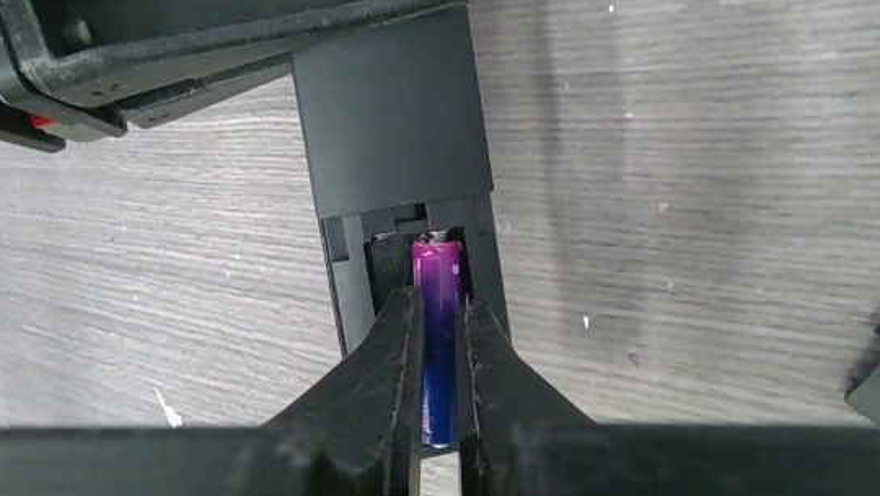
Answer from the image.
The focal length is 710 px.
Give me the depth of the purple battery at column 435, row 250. 5.6in
